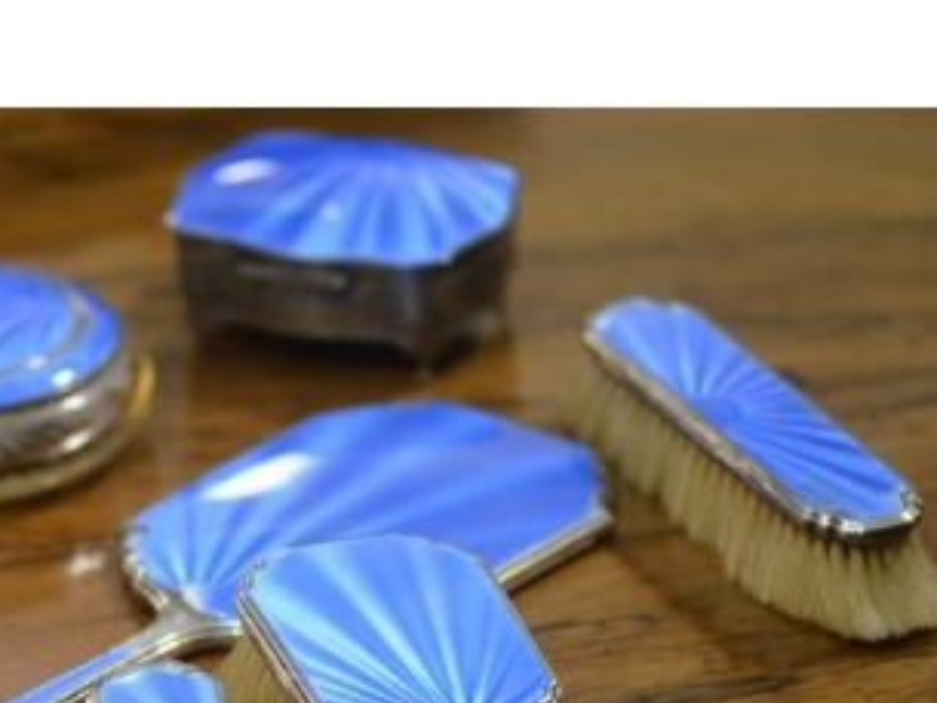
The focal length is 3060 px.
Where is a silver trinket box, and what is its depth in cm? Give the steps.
Location: (348, 240)
Edge pixels: (170, 225), (511, 253)
Size in pixels = sqrt((511 - 170)^2 + (253 - 225)^2) = 342 px
Actual size: about 11.4 cm
Distance = focal length * actual size / size in pixels = 3060 * 11.4 / 342 = 102.0 cm
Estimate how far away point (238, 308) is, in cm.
103.3
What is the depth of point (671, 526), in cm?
93.5
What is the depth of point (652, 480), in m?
0.945
